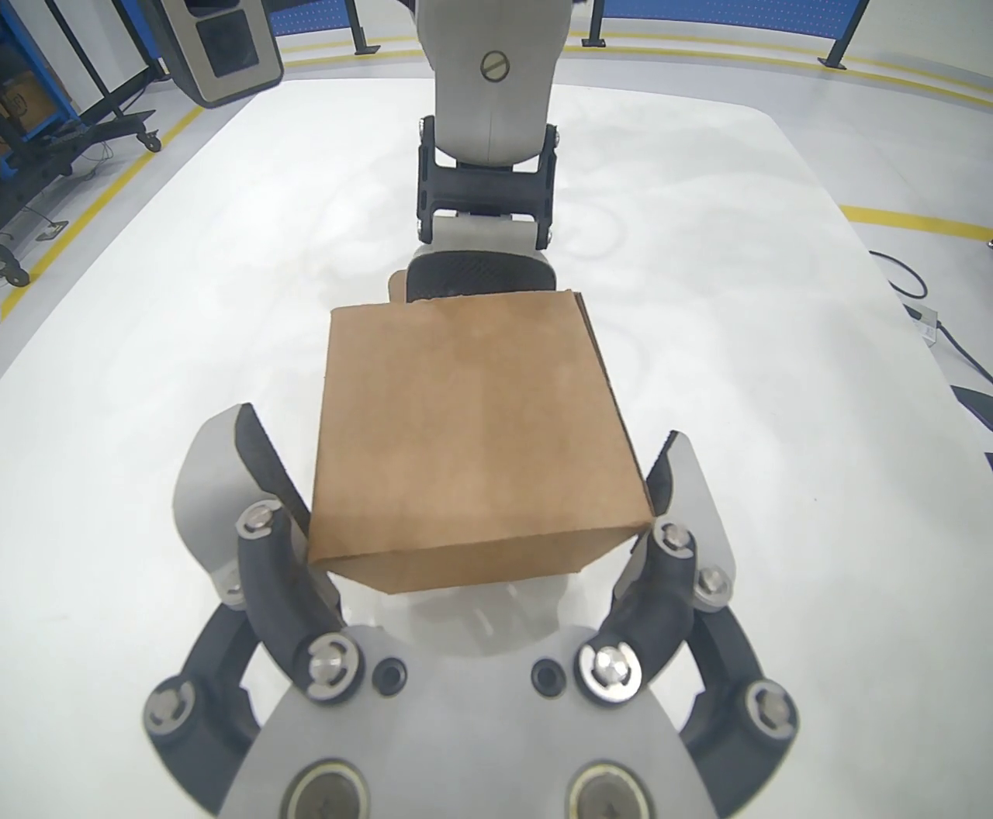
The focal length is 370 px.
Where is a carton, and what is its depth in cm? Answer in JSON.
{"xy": [473, 436], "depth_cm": 9.7}
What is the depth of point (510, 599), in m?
0.149
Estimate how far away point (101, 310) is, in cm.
23.7
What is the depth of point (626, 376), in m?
0.206
